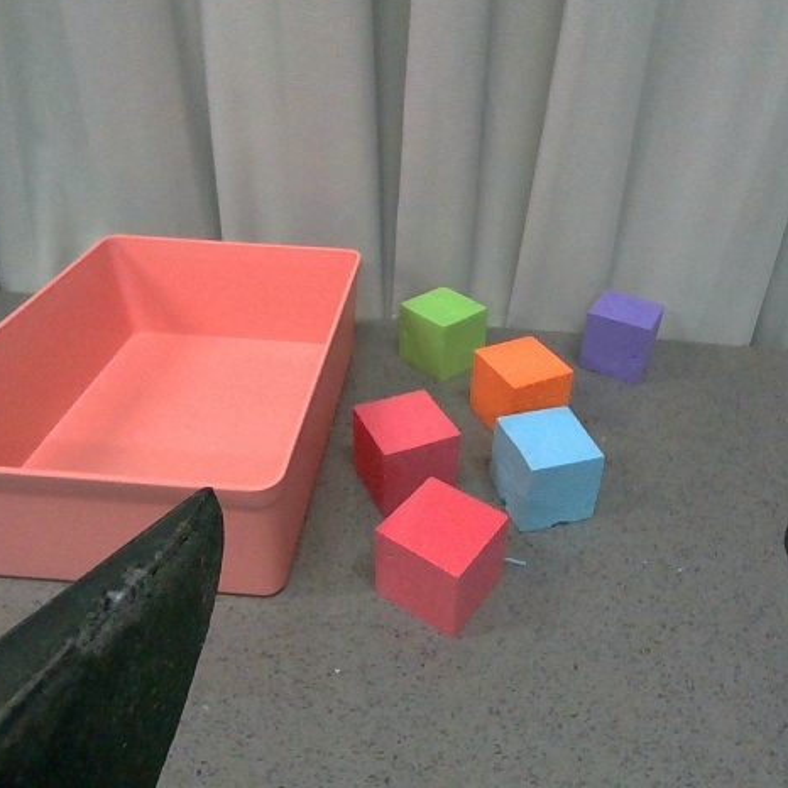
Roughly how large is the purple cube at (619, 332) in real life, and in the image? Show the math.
Actual size ≈ 7.9 cm
Endpoints: (607, 374), (630, 296)
Apparent size = √((630 - 607)² + (374 - 296)²) = 81 px
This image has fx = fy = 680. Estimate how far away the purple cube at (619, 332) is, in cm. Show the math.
Distance = focal length · actual size / apparent size = 680 · 7.9 / 81 = 66.3 cm
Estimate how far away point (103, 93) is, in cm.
61.2
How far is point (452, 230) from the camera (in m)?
0.671
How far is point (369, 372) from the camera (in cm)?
64.6
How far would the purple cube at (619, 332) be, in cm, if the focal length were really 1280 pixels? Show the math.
Distance = focal length · actual size / apparent size = 1280 · 7.9 / 81 = 124.8 cm
